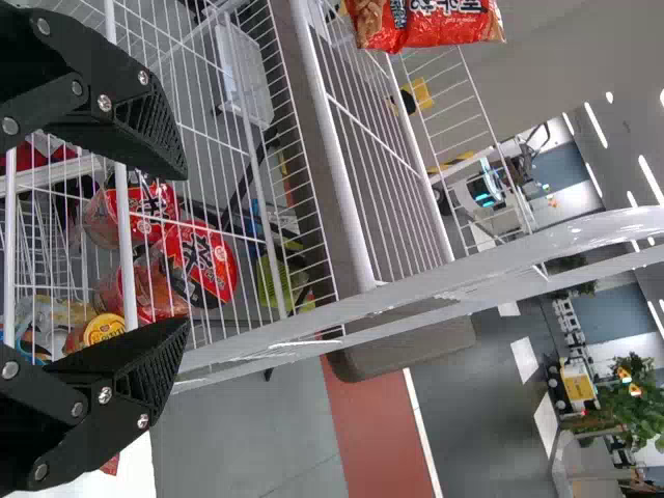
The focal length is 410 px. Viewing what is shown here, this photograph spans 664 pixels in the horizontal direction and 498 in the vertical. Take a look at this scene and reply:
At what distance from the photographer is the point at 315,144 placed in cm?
34.5

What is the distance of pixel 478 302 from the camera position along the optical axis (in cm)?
48.1

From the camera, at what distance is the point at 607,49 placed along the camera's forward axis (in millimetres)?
1652

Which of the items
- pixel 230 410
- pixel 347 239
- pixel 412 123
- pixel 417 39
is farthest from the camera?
pixel 412 123

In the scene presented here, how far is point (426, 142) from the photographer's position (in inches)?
79.83

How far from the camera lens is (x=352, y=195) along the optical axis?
311 millimetres

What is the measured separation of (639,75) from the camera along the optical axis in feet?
6.072

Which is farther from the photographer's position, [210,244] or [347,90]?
[210,244]

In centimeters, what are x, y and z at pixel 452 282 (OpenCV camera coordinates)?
(7.1, 2.2, 25.1)

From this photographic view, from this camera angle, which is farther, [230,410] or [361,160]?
[230,410]

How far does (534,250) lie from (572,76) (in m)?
1.953

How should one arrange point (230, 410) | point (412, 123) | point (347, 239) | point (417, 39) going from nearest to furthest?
point (347, 239) < point (417, 39) < point (230, 410) < point (412, 123)

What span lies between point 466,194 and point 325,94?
3.932 m

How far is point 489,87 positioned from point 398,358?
1.486 meters

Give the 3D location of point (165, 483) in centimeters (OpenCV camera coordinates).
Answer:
(-45.9, 64.0, 108.7)

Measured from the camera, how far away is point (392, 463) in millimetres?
2075

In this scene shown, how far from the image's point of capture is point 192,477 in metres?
1.161

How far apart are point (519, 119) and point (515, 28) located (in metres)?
0.597

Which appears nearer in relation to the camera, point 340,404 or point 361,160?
point 361,160

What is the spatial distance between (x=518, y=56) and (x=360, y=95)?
59.10 inches

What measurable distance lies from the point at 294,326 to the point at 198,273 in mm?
345

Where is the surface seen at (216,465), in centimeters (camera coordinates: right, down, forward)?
(-36.8, 67.2, 124.2)

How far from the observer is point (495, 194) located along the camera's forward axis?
399.5 centimetres
